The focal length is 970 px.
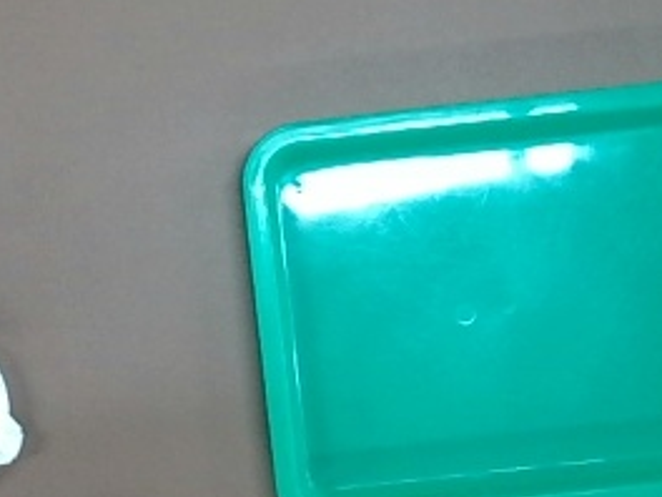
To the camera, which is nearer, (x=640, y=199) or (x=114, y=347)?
(x=114, y=347)

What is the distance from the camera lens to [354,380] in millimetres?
645

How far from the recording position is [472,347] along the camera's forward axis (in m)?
0.66

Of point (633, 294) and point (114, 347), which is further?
point (633, 294)

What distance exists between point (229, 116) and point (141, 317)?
0.14m

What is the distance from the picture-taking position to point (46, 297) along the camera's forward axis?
2.036ft

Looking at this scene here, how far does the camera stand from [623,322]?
0.67 meters

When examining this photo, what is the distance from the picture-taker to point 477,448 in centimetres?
65.5

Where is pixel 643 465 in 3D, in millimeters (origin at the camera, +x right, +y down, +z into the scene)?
(199, 141, 658)

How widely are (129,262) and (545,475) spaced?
0.997 feet

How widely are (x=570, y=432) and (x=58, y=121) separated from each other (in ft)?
1.29

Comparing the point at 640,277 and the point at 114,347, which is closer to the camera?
the point at 114,347

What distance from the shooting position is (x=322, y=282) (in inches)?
25.35

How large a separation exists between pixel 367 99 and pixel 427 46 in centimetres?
5.2

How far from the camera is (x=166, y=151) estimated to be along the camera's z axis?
634 millimetres

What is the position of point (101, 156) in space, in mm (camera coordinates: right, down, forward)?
(-151, -60, 628)

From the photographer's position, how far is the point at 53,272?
62.2 centimetres

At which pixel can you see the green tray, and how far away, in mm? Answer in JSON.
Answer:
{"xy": [264, 322], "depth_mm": 616}
